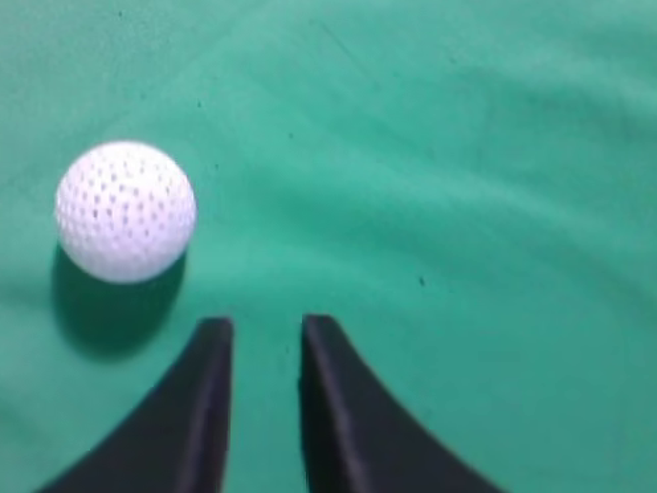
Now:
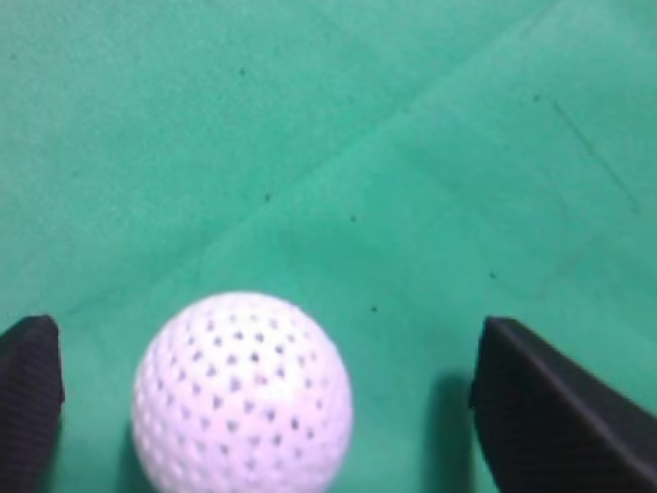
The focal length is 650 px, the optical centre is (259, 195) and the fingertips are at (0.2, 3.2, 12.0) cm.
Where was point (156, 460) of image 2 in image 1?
[70, 231]
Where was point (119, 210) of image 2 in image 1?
[42, 109]
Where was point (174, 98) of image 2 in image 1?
[74, 33]
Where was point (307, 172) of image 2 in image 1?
[168, 78]
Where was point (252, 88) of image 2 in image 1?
[127, 24]
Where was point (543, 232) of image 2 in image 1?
[321, 106]
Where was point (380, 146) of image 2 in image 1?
[215, 58]
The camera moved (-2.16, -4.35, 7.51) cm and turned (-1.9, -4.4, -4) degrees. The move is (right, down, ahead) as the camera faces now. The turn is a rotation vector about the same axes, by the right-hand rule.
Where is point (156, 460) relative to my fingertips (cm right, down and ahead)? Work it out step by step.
Match in image 1: (70, 231)
Lens distortion: small
With the camera's turn undone = (70, 231) rotated by (1.9, 4.4, 4) degrees = (122, 198)
Parallax in y = 198 − 460 = -262 px
Pixels from centre = 198 − 195 = 3 px
Depth = (focal length × move down − pixels from centre × move ahead) ÷ parallax = (650 × (-4.35) − 3 × 7.51) ÷ (-262) = (-2827.5 − 22.53) ÷ (-262) = -2850.03 ÷ (-262) = 10.9 cm
Right of the camera = (x − centre x) × depth ÷ focal length = (156 − 259) × 10.9 ÷ 650 = -1.7 cm
Down from the camera = (y − centre y) × depth ÷ focal length = (460 − 195) × 10.9 ÷ 650 = 4.4 cm
Offset = (right, down, depth) − fingertips = (-1.7, 4.4, 10.9) − (0.2, 3.2, 12.0) = (-1.9, 1.2, -1.1) cm
Between the fingers? yes
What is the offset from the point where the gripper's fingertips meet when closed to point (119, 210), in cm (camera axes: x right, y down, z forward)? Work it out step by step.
Match in image 1: (42, 109)
Lens distortion: small
With the camera's turn undone = (42, 109) rotated by (1.9, 4.4, 4) degrees = (102, 76)
Parallax in y = 76 − 210 = -134 px
Pixels from centre = 76 − 195 = -119 px
Depth = (focal length × move down − pixels from centre × move ahead) ÷ parallax = (650 × (-4.35) − (-119) × 7.51) ÷ (-134) = (-2827.5 − (-893.69)) ÷ (-134) = -1933.81 ÷ (-134) = 14.4 cm
Right of the camera = (x − centre x) × depth ÷ focal length = (119 − 259) × 14.4 ÷ 650 = -3.1 cm
Down from the camera = (y − centre y) × depth ÷ focal length = (210 − 195) × 14.4 ÷ 650 = 0.3 cm
Offset = (right, down, depth) − fingertips = (-3.1, 0.3, 14.4) − (0.2, 3.2, 12.0) = (-3.3, -2.9, 2.4) cm
Between the fingers? no
